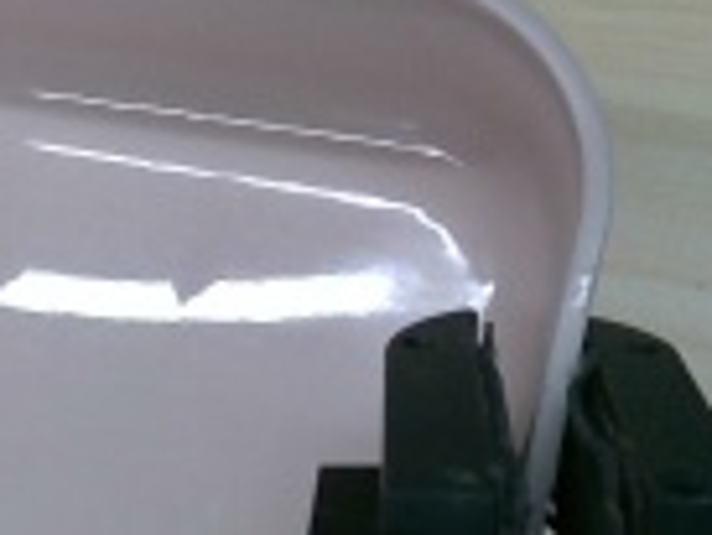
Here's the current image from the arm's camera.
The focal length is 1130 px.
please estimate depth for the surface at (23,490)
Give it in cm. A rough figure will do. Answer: 15 centimeters
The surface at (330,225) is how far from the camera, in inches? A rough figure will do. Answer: 6 inches
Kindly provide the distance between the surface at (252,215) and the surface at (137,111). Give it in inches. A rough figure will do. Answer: 1 inch
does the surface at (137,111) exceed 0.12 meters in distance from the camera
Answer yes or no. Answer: Yes
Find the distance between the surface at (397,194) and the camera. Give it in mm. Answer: 155 millimeters
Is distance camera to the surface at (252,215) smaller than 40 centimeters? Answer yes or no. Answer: Yes
